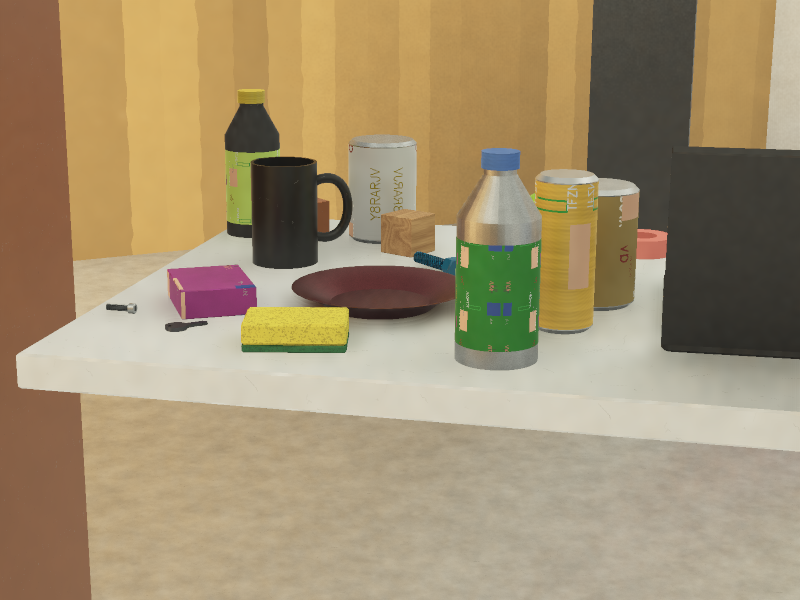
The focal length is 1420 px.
Prompt: How far from the camera would you say the can at (x=567, y=249) is (m)? Tell me briefly.
Response: Approximately 1.18 m.

Prompt: the surface at (x=24, y=233) or the bottle at (x=498, y=269) nearer to camera
Tell me briefly.
Response: It's the bottle at (x=498, y=269).

Prompt: Any idea how far the surface at (x=133, y=163) is from the can at (x=567, y=249) (m)? Tell me briefly.
Response: 3.85 m or so.

Prompt: which one closer to camera, the surface at (x=85, y=236) or the surface at (x=225, y=573)? Tell me briefly.
Response: The surface at (x=225, y=573) is nearer.

Prompt: How far back from the lens is the box at (x=211, y=291) (m)? Tell me briefly.
Response: Maybe 1.24 m.

